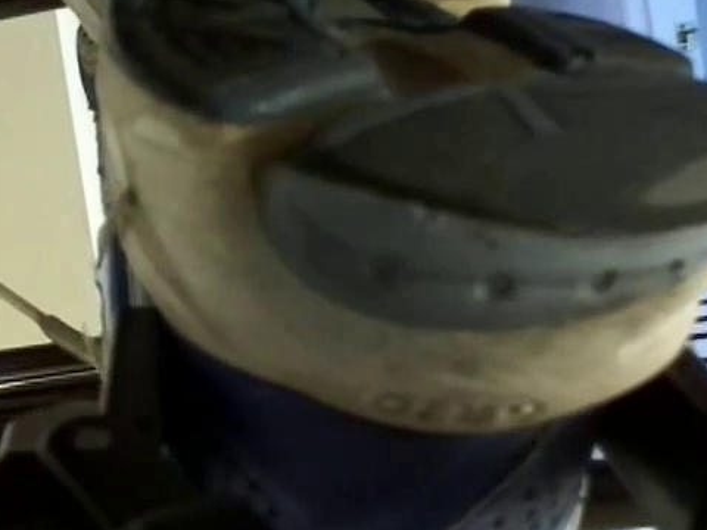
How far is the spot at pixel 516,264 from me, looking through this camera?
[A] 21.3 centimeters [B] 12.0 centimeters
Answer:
[B]
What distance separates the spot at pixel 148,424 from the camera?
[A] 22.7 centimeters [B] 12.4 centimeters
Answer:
[B]
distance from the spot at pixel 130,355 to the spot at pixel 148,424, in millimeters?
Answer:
18 millimeters
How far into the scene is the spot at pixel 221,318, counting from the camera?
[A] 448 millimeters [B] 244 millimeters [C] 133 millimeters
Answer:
[C]
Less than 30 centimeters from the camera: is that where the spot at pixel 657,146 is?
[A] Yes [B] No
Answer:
[A]
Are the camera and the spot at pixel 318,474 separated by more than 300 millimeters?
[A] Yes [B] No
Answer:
[B]
